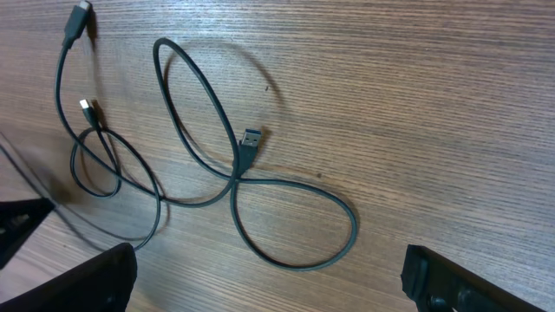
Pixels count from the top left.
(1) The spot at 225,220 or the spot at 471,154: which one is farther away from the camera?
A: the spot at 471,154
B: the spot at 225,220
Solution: B
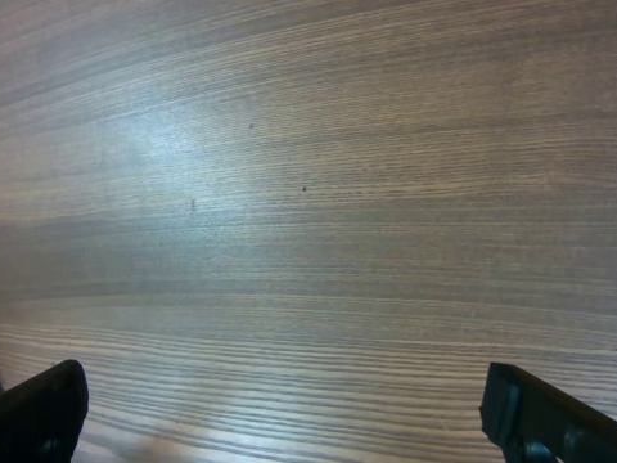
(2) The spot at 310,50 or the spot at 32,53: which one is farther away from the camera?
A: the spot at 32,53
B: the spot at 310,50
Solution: A
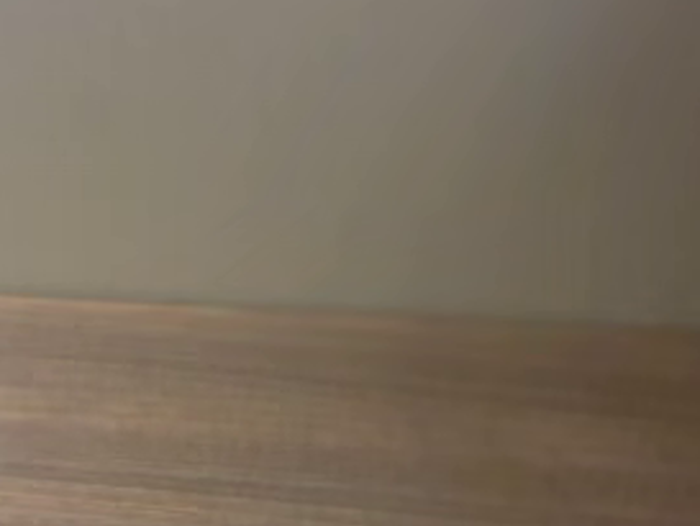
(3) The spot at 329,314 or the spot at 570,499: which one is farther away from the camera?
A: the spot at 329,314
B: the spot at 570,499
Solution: A
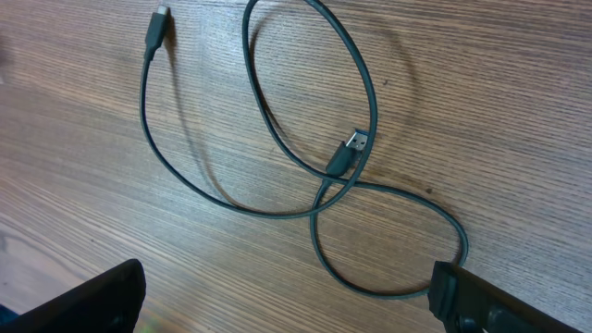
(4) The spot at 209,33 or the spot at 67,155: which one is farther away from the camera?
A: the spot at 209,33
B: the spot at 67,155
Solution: B
